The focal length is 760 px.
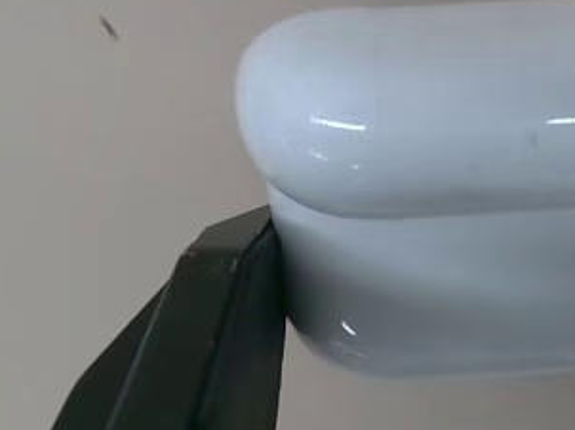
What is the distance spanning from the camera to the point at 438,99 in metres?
0.071

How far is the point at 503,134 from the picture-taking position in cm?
7.0

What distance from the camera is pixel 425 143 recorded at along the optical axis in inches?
2.82

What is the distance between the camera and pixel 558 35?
7.2cm

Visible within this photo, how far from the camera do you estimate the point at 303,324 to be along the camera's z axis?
9.3 cm

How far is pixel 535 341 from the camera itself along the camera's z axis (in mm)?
86

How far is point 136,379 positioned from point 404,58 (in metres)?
0.039

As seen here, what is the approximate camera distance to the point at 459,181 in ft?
0.239

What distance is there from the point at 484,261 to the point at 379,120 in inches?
0.83

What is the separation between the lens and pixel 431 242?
0.265 ft

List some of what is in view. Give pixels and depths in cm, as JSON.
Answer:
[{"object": "white case", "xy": [488, 94], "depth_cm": 7.1}]

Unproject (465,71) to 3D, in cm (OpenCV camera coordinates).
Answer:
(1.7, -1.4, 7.1)

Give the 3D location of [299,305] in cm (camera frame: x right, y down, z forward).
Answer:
(0.2, 1.1, 9.1)
